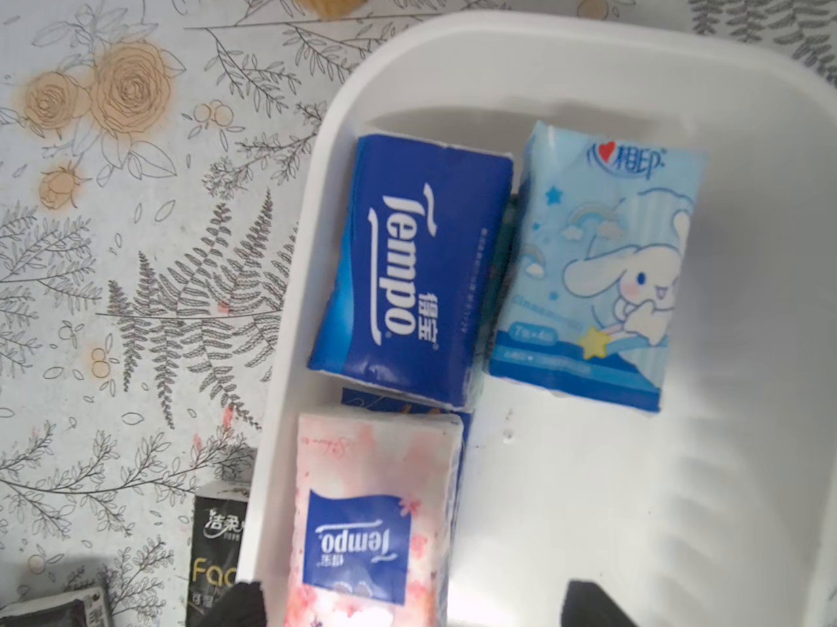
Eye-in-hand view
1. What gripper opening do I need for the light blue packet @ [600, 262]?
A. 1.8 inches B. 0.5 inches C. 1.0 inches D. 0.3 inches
A
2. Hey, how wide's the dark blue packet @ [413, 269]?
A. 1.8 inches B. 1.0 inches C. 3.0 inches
A
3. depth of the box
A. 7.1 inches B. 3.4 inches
A
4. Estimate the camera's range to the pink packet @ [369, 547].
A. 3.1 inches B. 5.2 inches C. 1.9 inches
B
